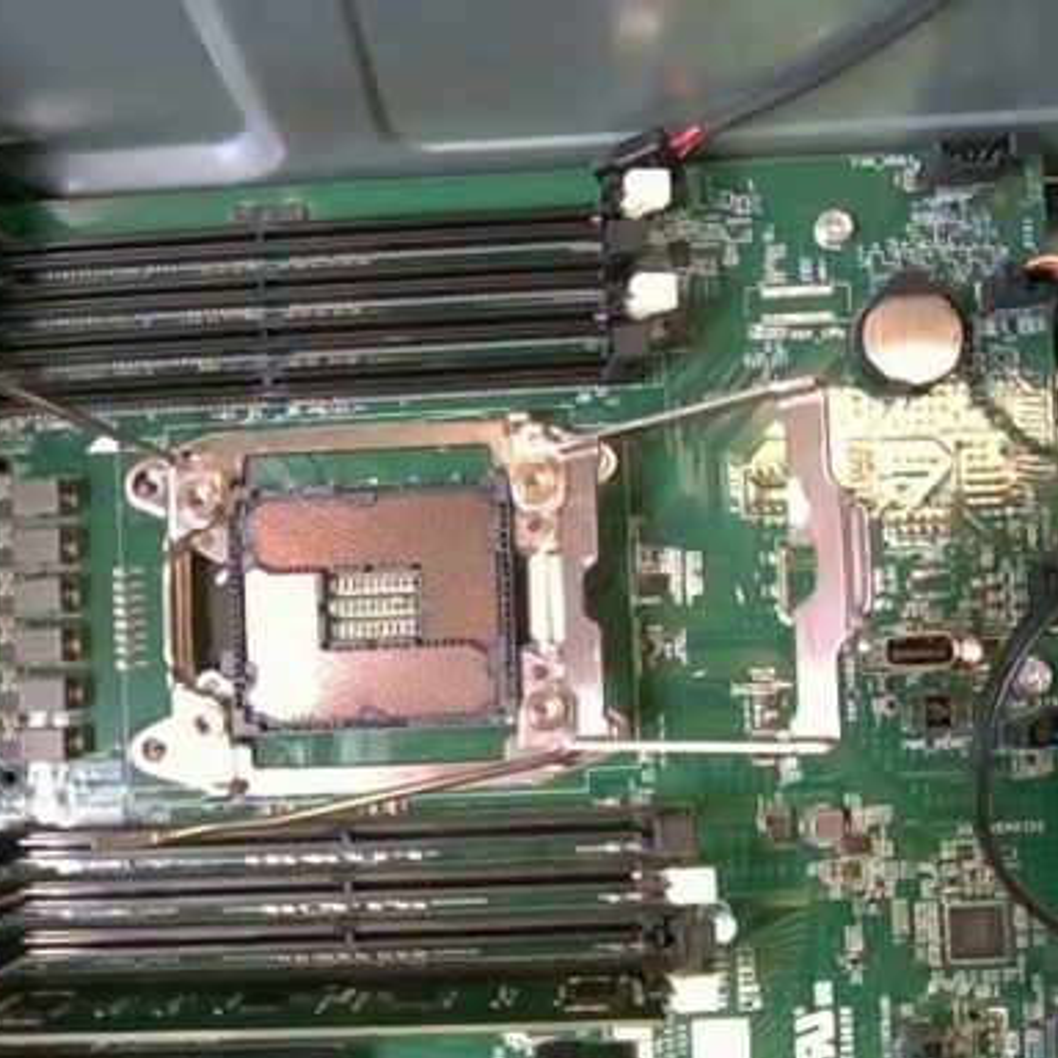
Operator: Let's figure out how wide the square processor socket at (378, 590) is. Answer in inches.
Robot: Probably around 2.2 in.
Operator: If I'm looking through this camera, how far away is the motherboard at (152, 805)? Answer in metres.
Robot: About 0.228 m from the camera.
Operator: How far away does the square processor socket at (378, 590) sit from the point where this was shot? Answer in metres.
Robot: Around 0.226 m.
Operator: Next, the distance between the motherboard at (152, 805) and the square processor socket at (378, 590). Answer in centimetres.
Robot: I'd say 6.6 cm.
